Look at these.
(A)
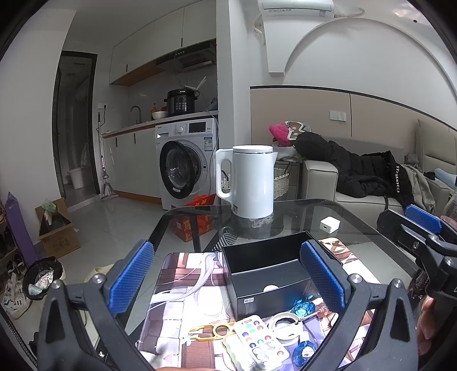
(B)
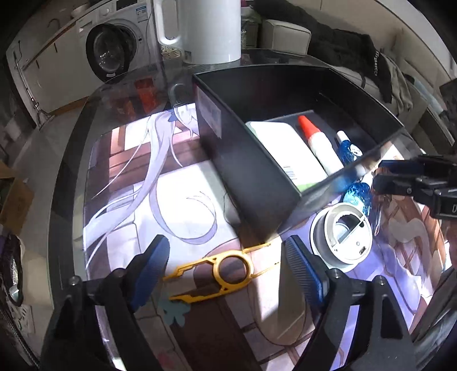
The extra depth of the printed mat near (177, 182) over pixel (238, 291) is 0.04 meters.
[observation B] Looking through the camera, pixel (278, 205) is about 0.07 meters away.
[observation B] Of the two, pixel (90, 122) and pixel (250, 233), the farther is pixel (90, 122).
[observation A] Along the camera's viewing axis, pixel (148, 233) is 1.27 meters out.
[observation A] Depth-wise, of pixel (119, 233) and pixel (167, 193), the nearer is pixel (119, 233).
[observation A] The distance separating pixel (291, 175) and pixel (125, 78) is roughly 2.44 meters.
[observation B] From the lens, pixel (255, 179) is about 0.09 meters away.
